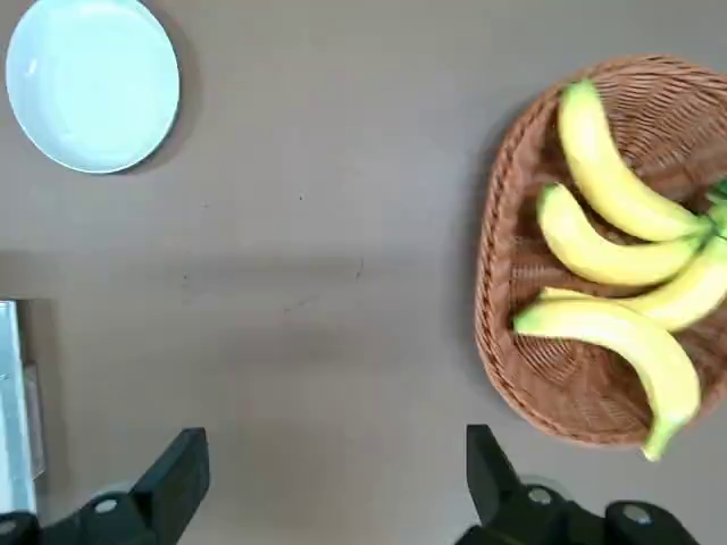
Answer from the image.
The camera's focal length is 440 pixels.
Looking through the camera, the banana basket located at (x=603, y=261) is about 394 millimetres away.
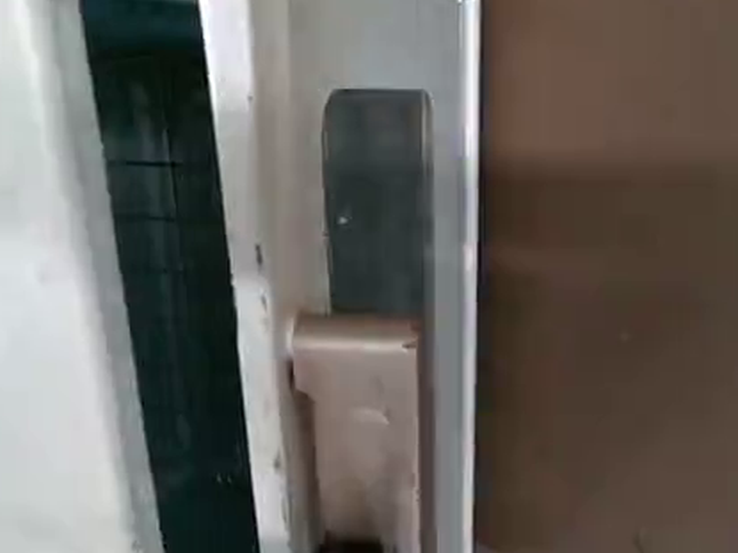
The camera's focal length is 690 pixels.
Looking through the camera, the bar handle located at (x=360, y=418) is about 142 millimetres away.
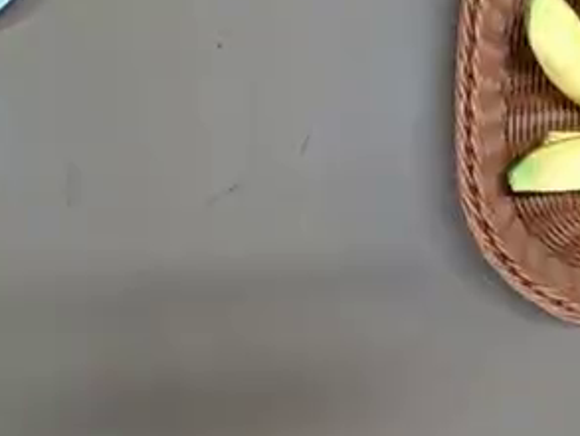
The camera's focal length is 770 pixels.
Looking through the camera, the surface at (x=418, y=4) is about 589 millimetres away.
